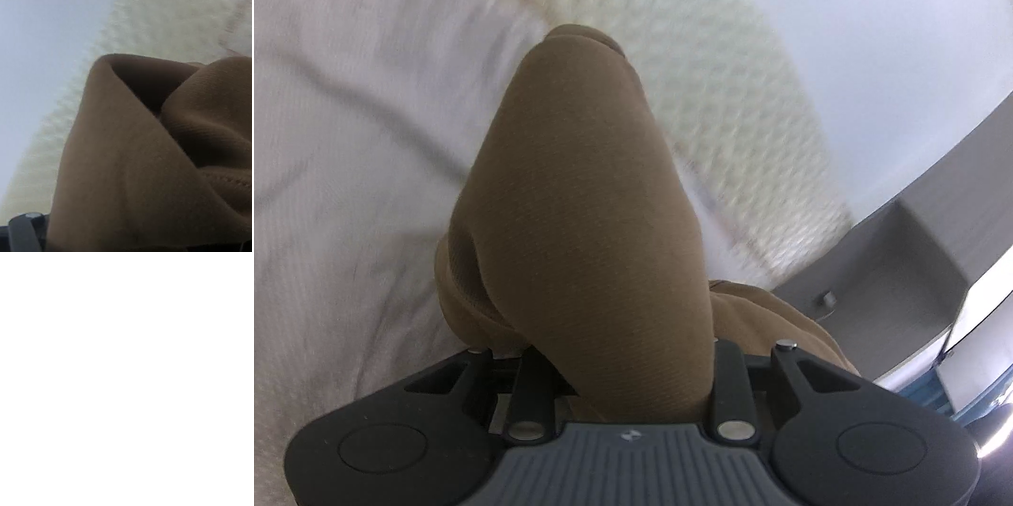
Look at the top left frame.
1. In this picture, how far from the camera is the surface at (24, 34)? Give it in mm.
1051
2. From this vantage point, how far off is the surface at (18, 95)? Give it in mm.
1065
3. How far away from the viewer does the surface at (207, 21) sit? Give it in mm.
852
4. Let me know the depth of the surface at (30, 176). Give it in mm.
998
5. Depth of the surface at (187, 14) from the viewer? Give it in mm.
862
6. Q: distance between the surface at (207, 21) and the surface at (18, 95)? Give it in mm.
731
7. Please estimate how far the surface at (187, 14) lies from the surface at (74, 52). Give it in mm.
420
